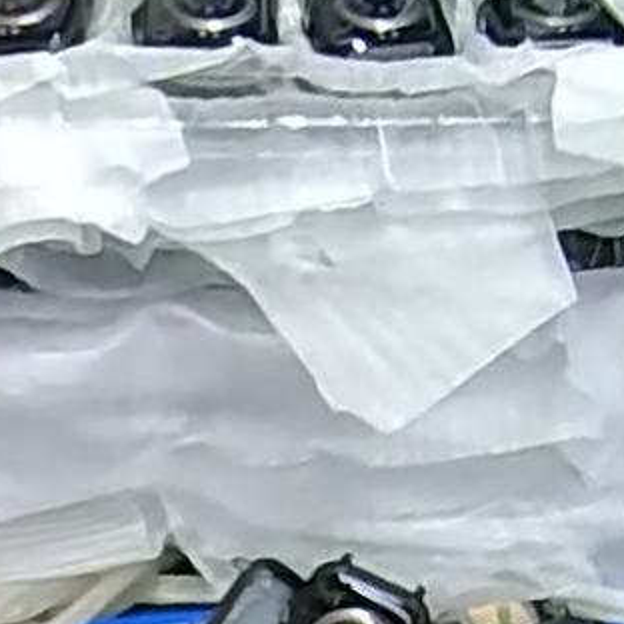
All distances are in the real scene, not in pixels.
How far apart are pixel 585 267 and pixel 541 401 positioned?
0.134ft

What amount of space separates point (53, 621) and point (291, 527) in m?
0.077

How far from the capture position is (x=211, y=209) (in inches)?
15.05

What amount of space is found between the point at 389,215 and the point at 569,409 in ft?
0.256

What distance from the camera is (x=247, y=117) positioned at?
0.377 metres

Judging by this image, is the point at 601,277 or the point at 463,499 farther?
the point at 463,499

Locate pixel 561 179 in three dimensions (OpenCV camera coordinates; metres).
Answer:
(0.065, -0.035, 0.372)

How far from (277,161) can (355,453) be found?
0.090 meters

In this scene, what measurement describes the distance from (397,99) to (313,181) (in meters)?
0.031

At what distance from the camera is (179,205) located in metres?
0.380

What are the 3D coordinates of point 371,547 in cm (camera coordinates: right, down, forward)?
(1.8, 7.3, 44.0)

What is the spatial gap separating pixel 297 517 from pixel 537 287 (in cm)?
11.1

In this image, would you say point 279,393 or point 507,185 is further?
point 279,393

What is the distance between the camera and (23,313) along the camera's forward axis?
39.0 cm

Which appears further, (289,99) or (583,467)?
(583,467)

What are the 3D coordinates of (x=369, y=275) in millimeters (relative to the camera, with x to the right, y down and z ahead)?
(15, -10, 382)

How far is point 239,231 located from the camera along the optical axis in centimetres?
38.0

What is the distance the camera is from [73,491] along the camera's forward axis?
41.0 centimetres

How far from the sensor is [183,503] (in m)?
0.424

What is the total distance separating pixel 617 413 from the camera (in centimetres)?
41.6

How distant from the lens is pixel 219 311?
0.400 metres
